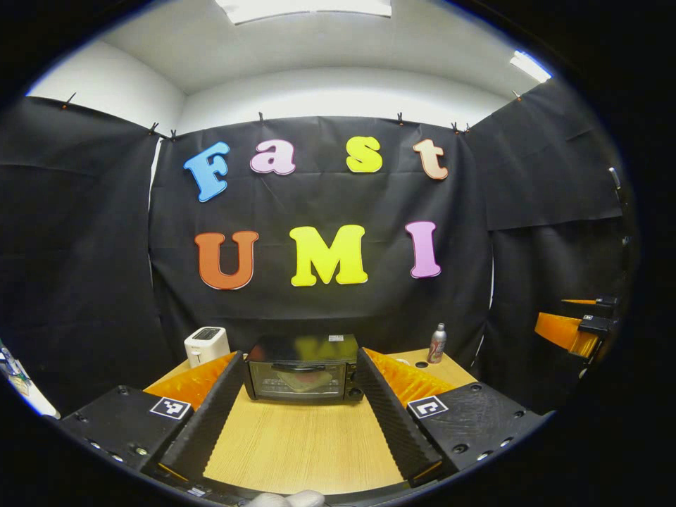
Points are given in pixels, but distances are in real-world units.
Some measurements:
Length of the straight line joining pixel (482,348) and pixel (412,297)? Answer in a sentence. I'd say 53.3 cm.
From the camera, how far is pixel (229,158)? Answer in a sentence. Pixel (229,158) sits about 94.0 cm away.
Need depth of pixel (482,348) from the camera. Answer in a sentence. I'd say 88.6 cm.
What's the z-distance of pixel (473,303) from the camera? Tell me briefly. Close to 95.8 cm.
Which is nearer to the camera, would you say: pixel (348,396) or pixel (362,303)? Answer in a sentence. The closer one is pixel (348,396).
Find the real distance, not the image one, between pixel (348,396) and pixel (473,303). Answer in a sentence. That's roughly 81.6 cm.
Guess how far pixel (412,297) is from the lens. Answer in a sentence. Pixel (412,297) sits about 97.7 cm away.
